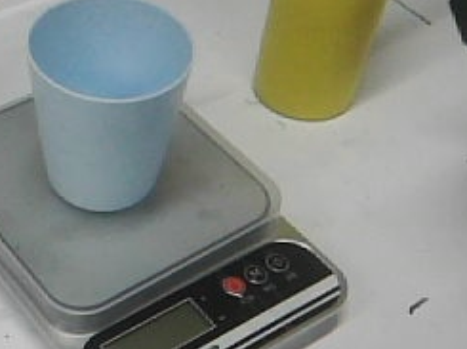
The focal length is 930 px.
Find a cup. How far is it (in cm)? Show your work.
Location: (109, 58)
Edges: (35, 103), (180, 103)
Size in the image = 180 - 35 = 145 px
Actual size ~ 6.5 cm
Distance from the camera = focal length * actual size / size in the image = 930 * 6.5 / 145 = 41.7 cm
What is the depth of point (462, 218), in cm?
52.8
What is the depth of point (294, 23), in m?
0.530
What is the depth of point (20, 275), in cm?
44.7
